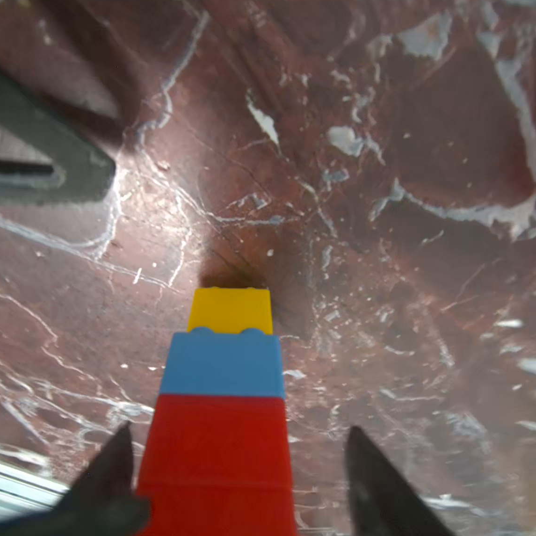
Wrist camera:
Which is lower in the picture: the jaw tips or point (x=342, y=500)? Point (x=342, y=500) is lower in the picture.
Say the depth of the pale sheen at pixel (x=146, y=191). That's 4.6 in.
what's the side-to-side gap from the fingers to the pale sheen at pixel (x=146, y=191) Approximately 1.4 in to the left.
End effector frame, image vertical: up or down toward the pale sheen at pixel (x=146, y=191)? Looks like up.
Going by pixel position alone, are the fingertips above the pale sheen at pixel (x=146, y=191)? No.
